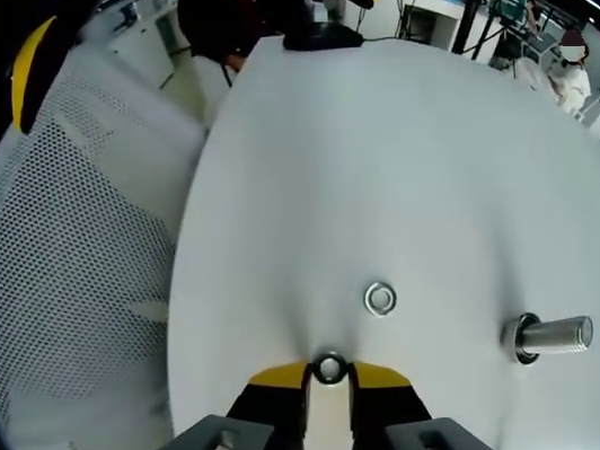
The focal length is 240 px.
[request] Jaw opening for the small metal washer at (x=379, y=289), in cm? A rough figure will do.
[reply] 2 cm
